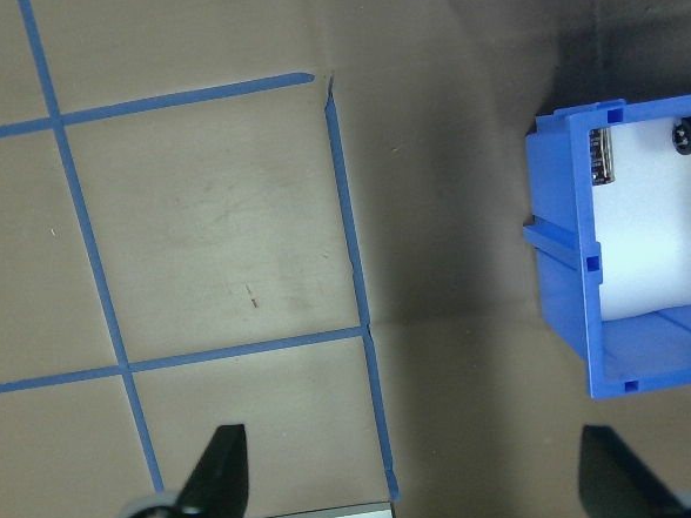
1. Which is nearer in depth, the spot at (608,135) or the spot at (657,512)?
Pretty sure it's the spot at (657,512).
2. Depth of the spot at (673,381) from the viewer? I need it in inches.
Around 15.6 inches.
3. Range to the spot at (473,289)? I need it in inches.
The depth is 20.3 inches.
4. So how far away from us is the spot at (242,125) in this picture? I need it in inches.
I'd estimate 19.2 inches.
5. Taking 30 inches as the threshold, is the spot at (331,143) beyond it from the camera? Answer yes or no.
No
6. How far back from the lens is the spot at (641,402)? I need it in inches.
21.1 inches, roughly.
